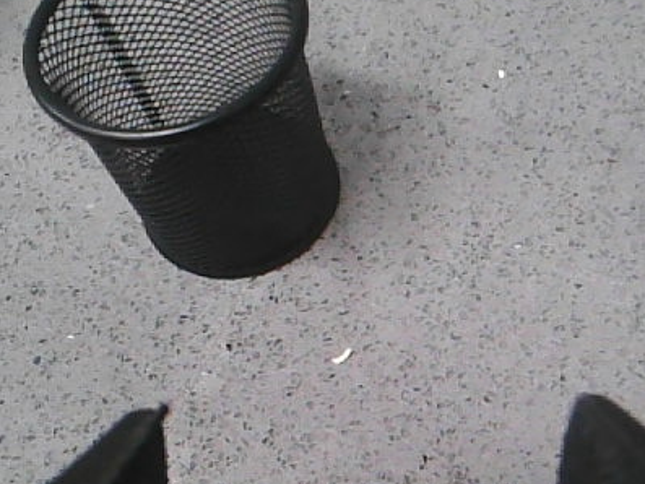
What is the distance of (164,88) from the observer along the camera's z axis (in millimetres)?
324

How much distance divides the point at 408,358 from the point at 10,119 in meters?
0.215

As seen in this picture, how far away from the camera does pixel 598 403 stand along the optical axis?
0.107 meters

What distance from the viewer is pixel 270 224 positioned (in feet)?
0.953

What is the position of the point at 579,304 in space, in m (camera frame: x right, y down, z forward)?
(0.094, 0.023, 0.286)

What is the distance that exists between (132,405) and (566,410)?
154 mm

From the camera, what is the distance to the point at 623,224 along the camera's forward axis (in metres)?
0.299

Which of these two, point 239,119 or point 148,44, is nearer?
point 239,119

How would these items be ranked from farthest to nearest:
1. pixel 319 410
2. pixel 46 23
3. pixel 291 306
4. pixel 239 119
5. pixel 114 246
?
1. pixel 114 246
2. pixel 291 306
3. pixel 319 410
4. pixel 46 23
5. pixel 239 119

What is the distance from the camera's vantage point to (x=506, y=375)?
278 mm

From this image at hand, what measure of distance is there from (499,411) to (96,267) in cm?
16.8

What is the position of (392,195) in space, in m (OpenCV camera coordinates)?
(0.028, -0.019, 0.322)

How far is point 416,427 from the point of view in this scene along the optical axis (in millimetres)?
273

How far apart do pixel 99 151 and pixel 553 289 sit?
165 millimetres

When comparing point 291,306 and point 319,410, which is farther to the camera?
point 291,306

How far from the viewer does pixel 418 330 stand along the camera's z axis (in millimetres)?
291

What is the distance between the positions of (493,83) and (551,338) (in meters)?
0.120

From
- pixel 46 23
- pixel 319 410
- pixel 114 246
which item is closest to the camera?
pixel 46 23

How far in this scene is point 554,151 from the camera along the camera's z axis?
32.0cm

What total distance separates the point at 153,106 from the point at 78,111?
0.158 ft

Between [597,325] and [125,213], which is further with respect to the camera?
[125,213]

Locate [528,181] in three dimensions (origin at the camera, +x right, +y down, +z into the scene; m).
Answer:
(0.083, -0.024, 0.315)

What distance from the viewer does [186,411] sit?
0.289 meters
